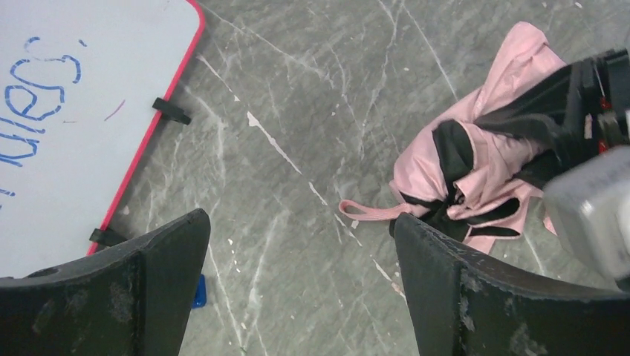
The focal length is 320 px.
Distance the end effector must still advance to come level with the pink fabric seen at (526, 61) (m)? Answer: Around 0.158 metres to go.
What distance is the pink strap from the robot's fingertips (m)? Answer: The fingertips are 0.169 metres from the pink strap.
Should the hand be moved left or right to match up with the pink fabric seen at (526, 61)? Answer: Right for the pink fabric seen at (526, 61).
